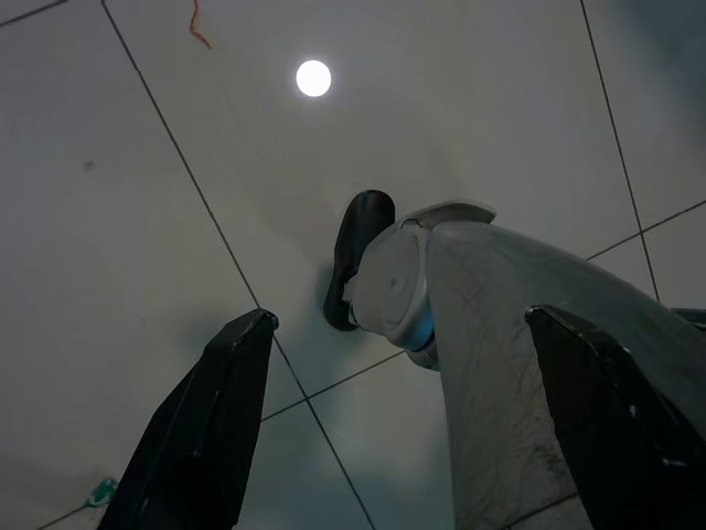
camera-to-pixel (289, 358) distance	622 millimeters
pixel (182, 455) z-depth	67 millimeters
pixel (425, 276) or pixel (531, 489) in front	Pixel (531, 489)
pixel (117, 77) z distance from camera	544 millimeters
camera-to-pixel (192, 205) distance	575 millimeters
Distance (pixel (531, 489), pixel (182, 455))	75 millimeters
